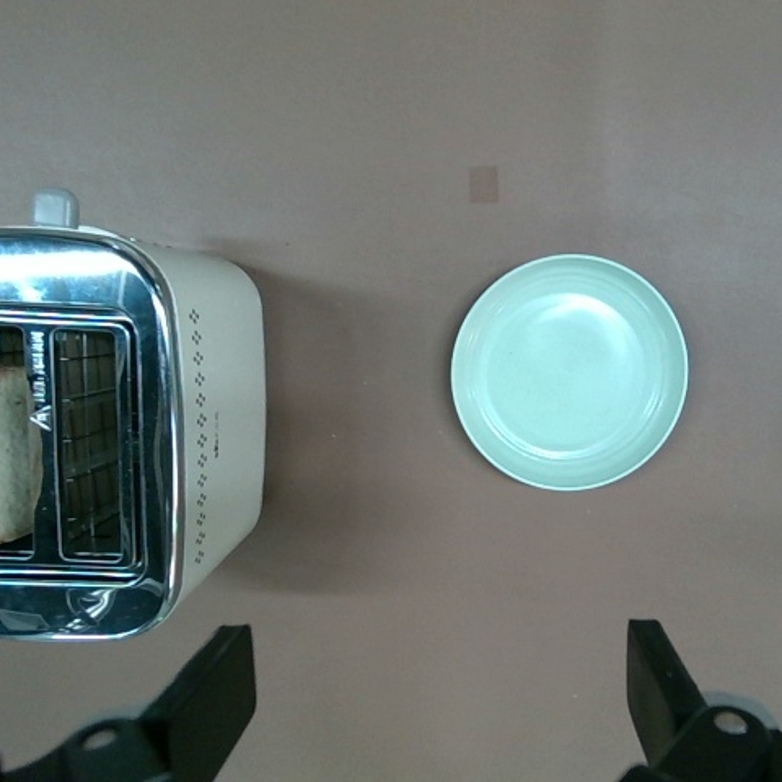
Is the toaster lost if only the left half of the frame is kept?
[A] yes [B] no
B
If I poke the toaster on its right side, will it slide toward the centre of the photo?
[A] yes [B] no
B
